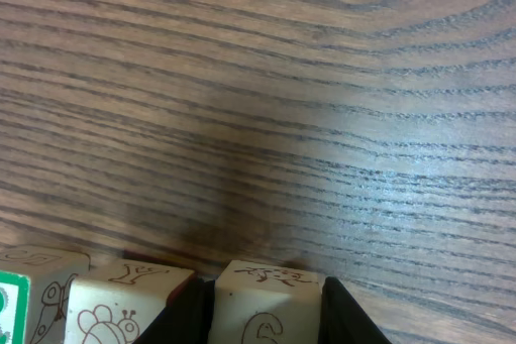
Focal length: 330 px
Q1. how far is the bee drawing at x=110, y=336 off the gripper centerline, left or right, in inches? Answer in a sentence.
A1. The arm's lateral step to align the jaws with the bee drawing at x=110, y=336 is 1.6 in left.

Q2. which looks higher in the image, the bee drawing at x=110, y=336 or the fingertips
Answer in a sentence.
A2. In the image, the fingertips appear higher than the bee drawing at x=110, y=336.

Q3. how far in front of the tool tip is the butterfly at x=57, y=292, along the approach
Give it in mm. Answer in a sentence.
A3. The butterfly at x=57, y=292 lies ahead of the gripper tips, along the gripper axis, by 12 mm.

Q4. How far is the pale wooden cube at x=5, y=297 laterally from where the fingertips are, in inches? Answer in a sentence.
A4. The off-center distance of the pale wooden cube at x=5, y=297 from the gripper centerline is 3.0 in left.

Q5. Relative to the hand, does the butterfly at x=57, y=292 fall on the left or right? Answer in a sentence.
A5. To grasp the butterfly at x=57, y=292, the jaws have to slide left.

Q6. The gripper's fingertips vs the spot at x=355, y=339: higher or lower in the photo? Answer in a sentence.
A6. In the photo, the gripper's fingertips appear higher than the spot at x=355, y=339.

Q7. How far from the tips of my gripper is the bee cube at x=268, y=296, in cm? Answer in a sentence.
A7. The distance from the fingertips to the bee cube at x=268, y=296 is 1.0 cm.

